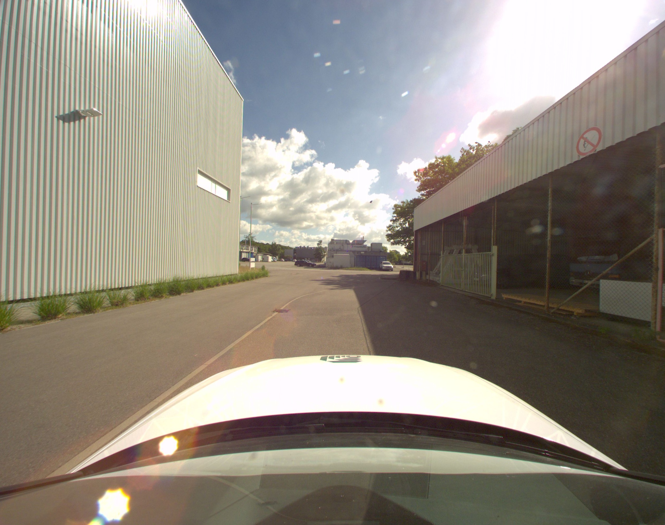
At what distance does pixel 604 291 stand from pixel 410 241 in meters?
25.8

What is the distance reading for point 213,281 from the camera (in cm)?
1207

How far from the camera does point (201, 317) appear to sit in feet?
21.3

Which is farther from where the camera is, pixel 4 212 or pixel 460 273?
pixel 460 273

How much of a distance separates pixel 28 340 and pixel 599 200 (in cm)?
2203

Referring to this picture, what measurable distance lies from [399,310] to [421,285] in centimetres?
802

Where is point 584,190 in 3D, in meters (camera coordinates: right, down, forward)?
(12.07, -3.41, 12.16)

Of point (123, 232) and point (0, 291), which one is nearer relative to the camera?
point (0, 291)

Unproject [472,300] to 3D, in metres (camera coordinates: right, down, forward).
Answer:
(5.11, 1.47, 9.40)

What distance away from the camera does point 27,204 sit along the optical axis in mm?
6902

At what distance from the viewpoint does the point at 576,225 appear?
63.9ft

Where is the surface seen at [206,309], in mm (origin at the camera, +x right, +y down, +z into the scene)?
(-4000, 1453, 7627)

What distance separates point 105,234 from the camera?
9148mm

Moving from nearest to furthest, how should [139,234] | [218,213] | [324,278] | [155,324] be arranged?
[155,324]
[139,234]
[218,213]
[324,278]

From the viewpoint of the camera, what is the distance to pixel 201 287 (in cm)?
1115

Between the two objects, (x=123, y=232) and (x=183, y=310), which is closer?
(x=183, y=310)

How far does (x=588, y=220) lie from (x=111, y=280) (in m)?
27.5

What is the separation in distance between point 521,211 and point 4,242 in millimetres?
24005

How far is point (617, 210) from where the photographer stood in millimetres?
14770

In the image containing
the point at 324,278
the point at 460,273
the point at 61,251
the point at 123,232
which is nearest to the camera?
the point at 61,251

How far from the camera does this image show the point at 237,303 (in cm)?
867

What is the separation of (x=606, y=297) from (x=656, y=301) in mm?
1133

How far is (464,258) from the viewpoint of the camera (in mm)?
12053
